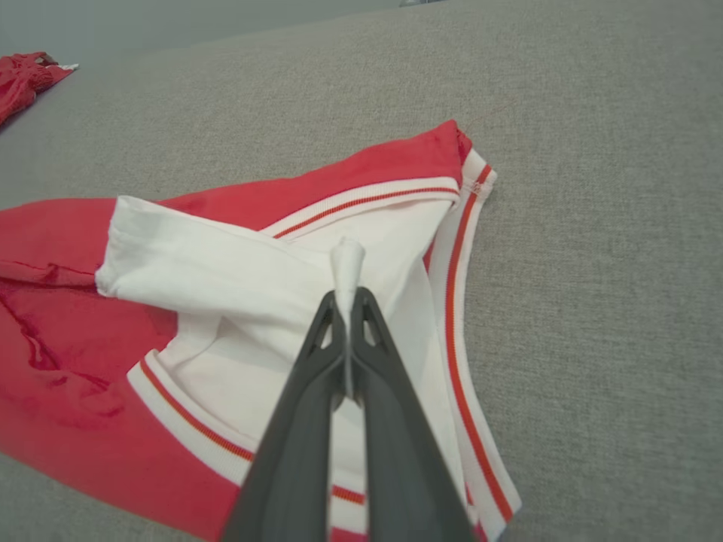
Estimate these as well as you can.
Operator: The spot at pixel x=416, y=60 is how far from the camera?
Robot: around 25.9 cm
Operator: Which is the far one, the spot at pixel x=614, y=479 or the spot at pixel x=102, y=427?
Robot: the spot at pixel x=102, y=427
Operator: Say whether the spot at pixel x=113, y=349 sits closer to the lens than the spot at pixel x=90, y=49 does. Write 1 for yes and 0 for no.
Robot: 1
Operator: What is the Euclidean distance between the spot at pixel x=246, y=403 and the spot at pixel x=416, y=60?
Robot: around 24.5 cm
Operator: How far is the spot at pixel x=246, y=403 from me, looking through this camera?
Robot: around 15.4 cm
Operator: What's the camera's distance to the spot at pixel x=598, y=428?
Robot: around 13.5 cm
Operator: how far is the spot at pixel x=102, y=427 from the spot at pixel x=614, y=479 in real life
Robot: around 20.8 cm
